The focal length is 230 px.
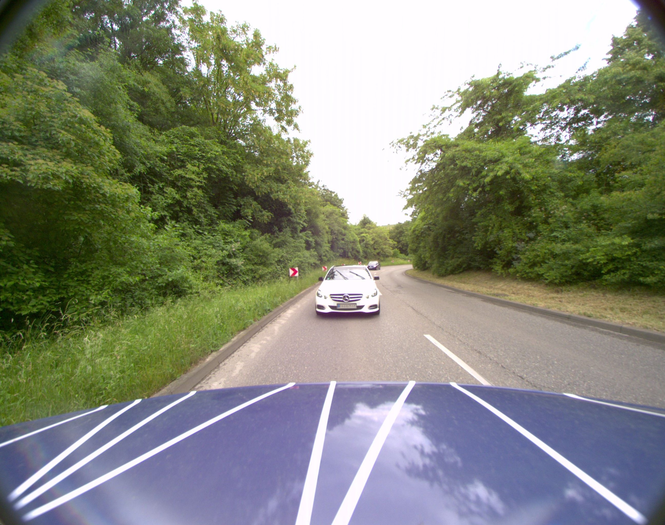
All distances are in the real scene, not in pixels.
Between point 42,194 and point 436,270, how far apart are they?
19996 mm

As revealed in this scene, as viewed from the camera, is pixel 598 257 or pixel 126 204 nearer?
pixel 126 204

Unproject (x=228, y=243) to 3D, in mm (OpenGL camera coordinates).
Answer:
(-4526, 907, -10001)

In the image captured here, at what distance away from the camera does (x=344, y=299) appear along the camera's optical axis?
20.4ft

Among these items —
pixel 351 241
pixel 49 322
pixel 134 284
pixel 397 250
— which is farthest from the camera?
pixel 397 250

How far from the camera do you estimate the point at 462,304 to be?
8647mm

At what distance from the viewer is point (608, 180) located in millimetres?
9040

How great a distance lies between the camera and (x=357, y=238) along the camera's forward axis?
47.5 m

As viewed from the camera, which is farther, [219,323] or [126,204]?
[219,323]

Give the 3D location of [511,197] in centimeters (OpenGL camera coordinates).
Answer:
(740, 280, -971)

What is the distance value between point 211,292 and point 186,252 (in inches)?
73.3

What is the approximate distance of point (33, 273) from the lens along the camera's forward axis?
3.46 metres

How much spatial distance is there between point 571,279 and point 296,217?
50.9ft

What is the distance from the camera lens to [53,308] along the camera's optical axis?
3.55 meters

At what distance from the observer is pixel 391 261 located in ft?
193

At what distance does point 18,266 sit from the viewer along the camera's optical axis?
3265mm

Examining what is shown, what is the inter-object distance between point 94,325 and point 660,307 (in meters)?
12.2

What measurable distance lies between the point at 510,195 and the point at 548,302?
15.5ft

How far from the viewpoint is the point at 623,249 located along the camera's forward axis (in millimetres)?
5853

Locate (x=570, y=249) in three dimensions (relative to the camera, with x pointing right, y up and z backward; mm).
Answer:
(8211, 541, -8091)

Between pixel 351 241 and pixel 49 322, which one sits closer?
pixel 49 322

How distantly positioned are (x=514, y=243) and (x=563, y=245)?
5.55ft

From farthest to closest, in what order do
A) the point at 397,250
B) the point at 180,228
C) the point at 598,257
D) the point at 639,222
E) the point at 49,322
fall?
1. the point at 397,250
2. the point at 180,228
3. the point at 598,257
4. the point at 639,222
5. the point at 49,322
